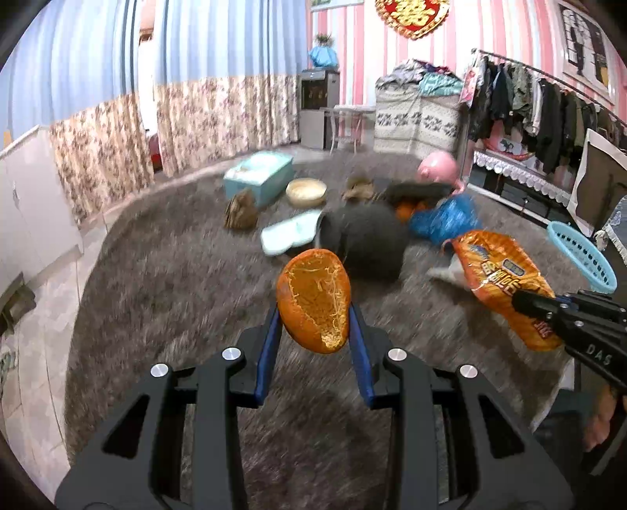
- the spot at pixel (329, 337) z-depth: 0.101 m
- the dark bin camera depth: 0.204 m
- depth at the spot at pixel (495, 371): 0.140 m
